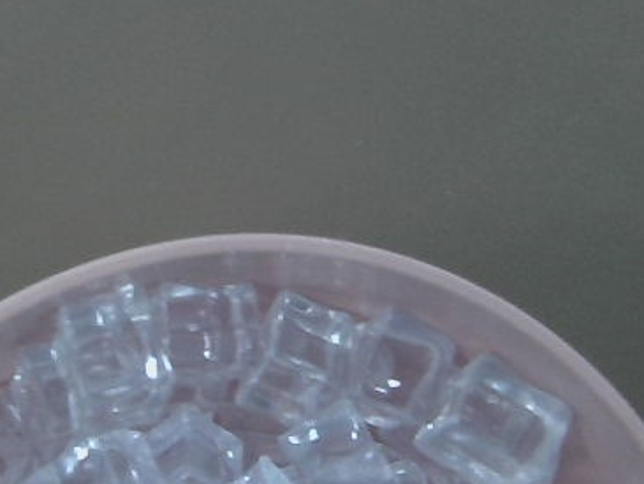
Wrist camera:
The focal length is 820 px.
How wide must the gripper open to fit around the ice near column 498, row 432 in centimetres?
2.8 cm.
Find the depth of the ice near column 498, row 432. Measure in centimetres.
18.5 cm.
